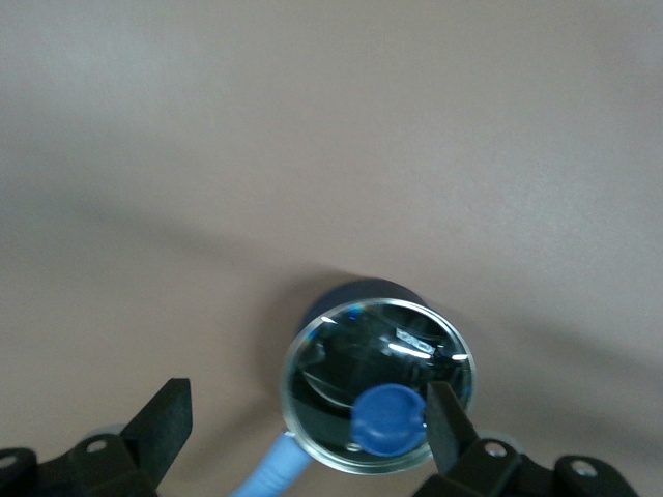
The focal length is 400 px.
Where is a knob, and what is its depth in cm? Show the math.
Position in the image: (388, 420)
Edges: (387, 383), (387, 457)
Apparent size = 457 - 383 = 74 px
Real size: about 5.7 cm
Depth = focal length * real size / apparent size = 400 * 5.7 / 74 = 30.8 cm
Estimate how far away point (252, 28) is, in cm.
36.9
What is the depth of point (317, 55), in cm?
37.6
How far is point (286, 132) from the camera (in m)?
0.388
